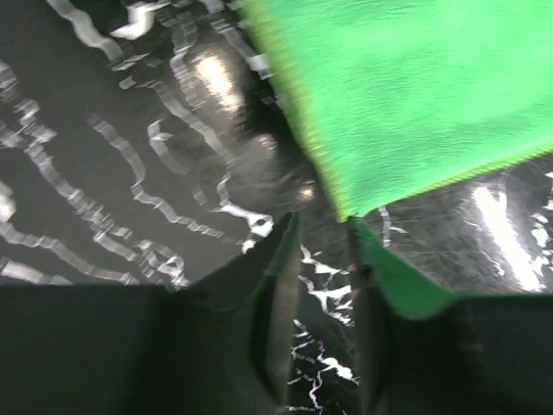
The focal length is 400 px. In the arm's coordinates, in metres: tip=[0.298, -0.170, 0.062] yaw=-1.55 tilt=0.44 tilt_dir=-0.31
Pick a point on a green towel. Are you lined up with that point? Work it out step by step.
Green towel: at (442, 54)
Going straight down, the gripper lands at: (308, 167)
Error right in the image ~ 0.056 m
Error up in the image ~ 0.055 m
Image right, in the arm's axes = (cos(yaw), sin(yaw)) = (cos(-1.55), sin(-1.55)) = (0.021, -1.000)
Image up, in the arm's axes = (-sin(yaw), cos(yaw)) = (1.000, 0.021)
Move = error right * image right + error up * image up = 0.056 * (0.021, -1.000) + 0.055 * (1.000, 0.021) = (0.056, -0.055) m
Goal = tip + move = (0.298, -0.170) + (0.056, -0.055) = (0.354, -0.225) m
Length of the move = sqrt(0.056**2 + (-0.055)**2) = 0.078 m
Lined up (within 0.02 m)? 0.078 >= 0.02, so no
